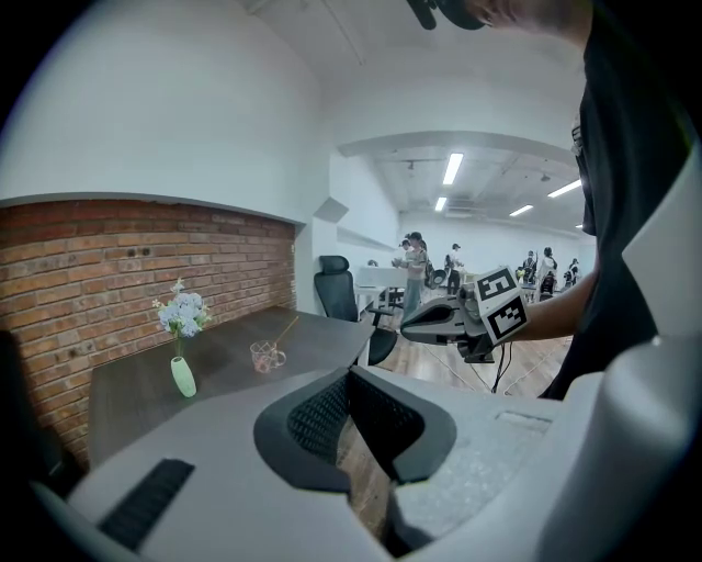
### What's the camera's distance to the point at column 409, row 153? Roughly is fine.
about 2.6 m

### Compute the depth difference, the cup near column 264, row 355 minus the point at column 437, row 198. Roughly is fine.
about -4.1 m

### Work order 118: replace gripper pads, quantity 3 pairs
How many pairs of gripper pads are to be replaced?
3 pairs

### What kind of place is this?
An open office or workspace

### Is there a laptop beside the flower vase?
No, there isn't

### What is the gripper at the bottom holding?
Nothing

